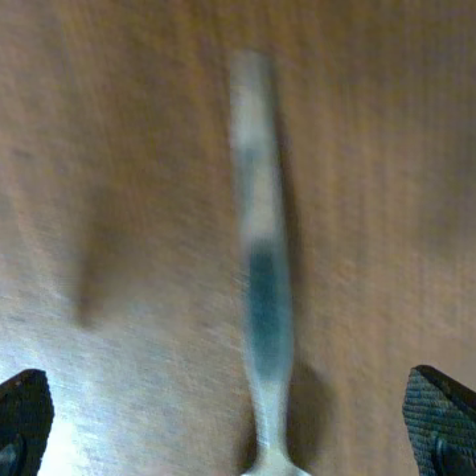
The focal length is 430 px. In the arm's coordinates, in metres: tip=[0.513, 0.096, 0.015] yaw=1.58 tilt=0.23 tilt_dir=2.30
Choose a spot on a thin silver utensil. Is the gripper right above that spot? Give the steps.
Thin silver utensil: at (270, 345)
Where the gripper would land: (213, 337)
Gap right in the image ~ 0.016 m
Gap up in the image ~ -0.003 m
Image right, in the arm's axes = (cos(yaw), sin(yaw)) = (cos(1.58), sin(1.58)) = (-0.009, 1.000)
Image up, in the arm's axes = (-sin(yaw), cos(yaw)) = (-1.000, -0.009)
Move = gap right * image right + gap up * image up = 0.016 * (-0.009, 1.000) + (-0.003) * (-1.000, -0.009) = (0.003, 0.016) m
New position = tip + move = (0.513, 0.096) + (0.003, 0.016) = (0.516, 0.112) m
Distance to move = sqrt(0.003**2 + 0.016**2) = 0.016 m
Lined up (within 0.02 m)? 0.016 < 0.02, so yes
